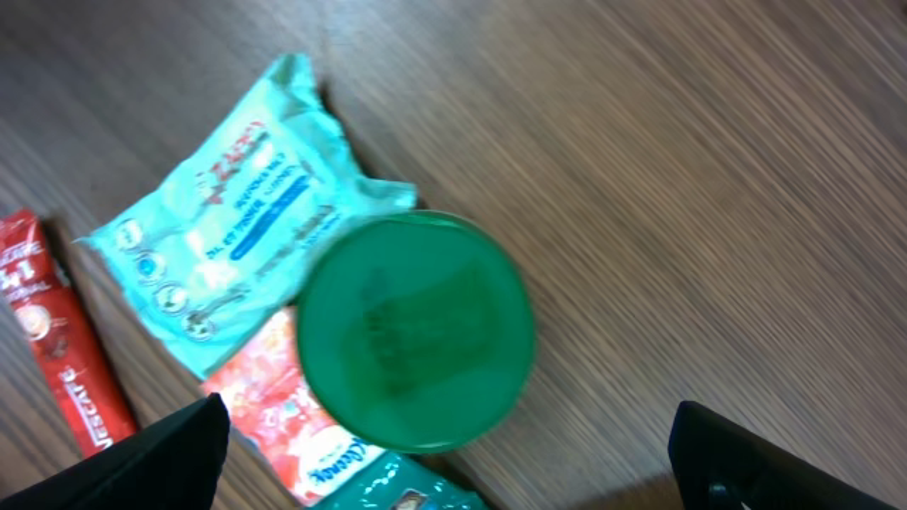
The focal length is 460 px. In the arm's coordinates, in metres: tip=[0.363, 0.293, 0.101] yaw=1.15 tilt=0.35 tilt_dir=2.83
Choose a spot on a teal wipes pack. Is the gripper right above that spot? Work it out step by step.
Teal wipes pack: at (209, 248)
Spot straight below the gripper: (453, 375)
Offset right in the image ≈ -0.102 m
Offset up in the image ≈ 0.029 m
Image right, in the arm's axes = (cos(yaw), sin(yaw)) = (cos(1.15), sin(1.15)) = (0.408, 0.913)
Image up, in the arm's axes = (-sin(yaw), cos(yaw)) = (-0.913, 0.408)
Move = offset right · image right + offset up · image up = -0.102 · (0.408, 0.913) + 0.029 · (-0.913, 0.408) = (-0.068, -0.081) m
New position = tip + move = (0.363, 0.293) + (-0.068, -0.081) = (0.295, 0.212) m
Distance to move = √((-0.068)² + (-0.081)²) = 0.106 m
Lined up (within 0.02 m)? 0.106 ≥ 0.02, so no
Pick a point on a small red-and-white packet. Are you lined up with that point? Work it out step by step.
Small red-and-white packet: at (38, 295)
Spot straight below the gripper: (453, 375)
Offset right in the image ≈ -0.192 m
Offset up in the image ≈ 0.005 m
Image right, in the arm's axes = (cos(yaw), sin(yaw)) = (cos(1.15), sin(1.15)) = (0.408, 0.913)
Image up, in the arm's axes = (-sin(yaw), cos(yaw)) = (-0.913, 0.408)
Move = offset right · image right + offset up · image up = -0.192 · (0.408, 0.913) + 0.005 · (-0.913, 0.408) = (-0.083, -0.173) m
New position = tip + move = (0.363, 0.293) + (-0.083, -0.173) = (0.280, 0.120) m
Distance to move = √((-0.083)² + (-0.173)²) = 0.192 m
Lined up (within 0.02 m)? 0.192 ≥ 0.02, so no
